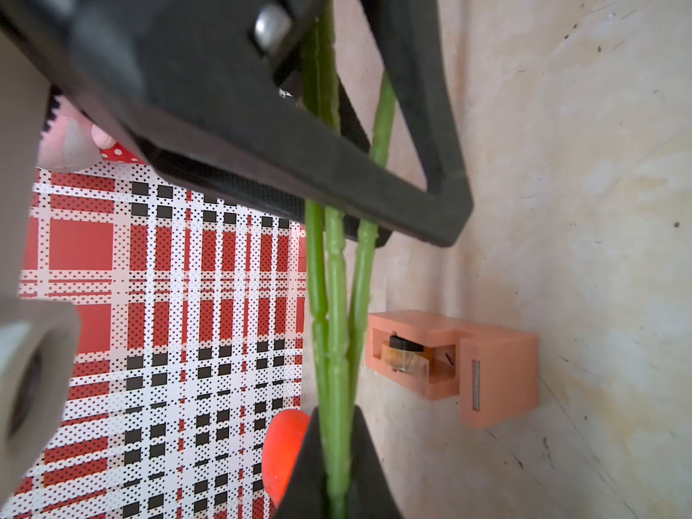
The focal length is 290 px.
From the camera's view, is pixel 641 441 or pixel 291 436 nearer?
pixel 641 441

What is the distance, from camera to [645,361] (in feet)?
0.485

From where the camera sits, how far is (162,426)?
18.66 inches

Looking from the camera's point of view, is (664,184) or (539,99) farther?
(539,99)

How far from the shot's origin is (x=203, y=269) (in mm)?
497

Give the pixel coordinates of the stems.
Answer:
(328, 292)

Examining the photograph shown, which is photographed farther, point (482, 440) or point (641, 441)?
point (482, 440)

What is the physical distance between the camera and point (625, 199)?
6.10 inches

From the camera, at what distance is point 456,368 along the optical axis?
203mm

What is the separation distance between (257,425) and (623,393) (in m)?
0.563

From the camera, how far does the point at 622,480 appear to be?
15.4 centimetres

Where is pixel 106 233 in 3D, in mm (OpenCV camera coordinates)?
(-359, -37, 421)

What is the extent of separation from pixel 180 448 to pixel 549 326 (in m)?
0.574

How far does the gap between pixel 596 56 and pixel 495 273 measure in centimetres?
13.0

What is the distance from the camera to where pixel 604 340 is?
161 mm

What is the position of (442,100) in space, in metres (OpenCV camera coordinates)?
(0.024, -0.037, 0.074)

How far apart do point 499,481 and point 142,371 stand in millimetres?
499

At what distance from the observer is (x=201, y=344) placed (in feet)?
1.643
